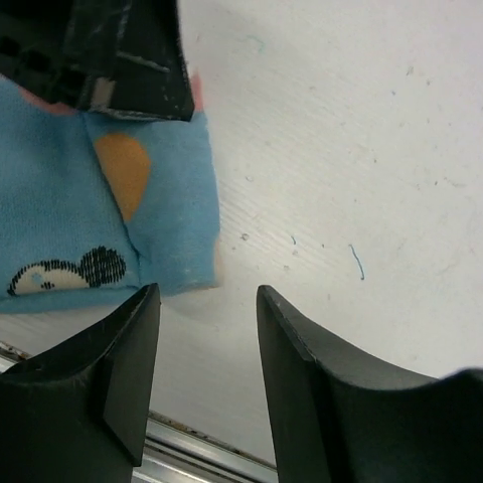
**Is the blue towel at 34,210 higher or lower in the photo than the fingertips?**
The blue towel at 34,210 is higher in the photo.

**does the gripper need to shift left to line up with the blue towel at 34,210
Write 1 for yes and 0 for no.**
1

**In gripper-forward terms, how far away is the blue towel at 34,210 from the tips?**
Ignoring sideways offset, the blue towel at 34,210 is ahead of the fingertips along the gripper's axis by 0.061 m.

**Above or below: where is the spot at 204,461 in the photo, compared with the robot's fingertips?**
In the photo, the spot at 204,461 is below the robot's fingertips.

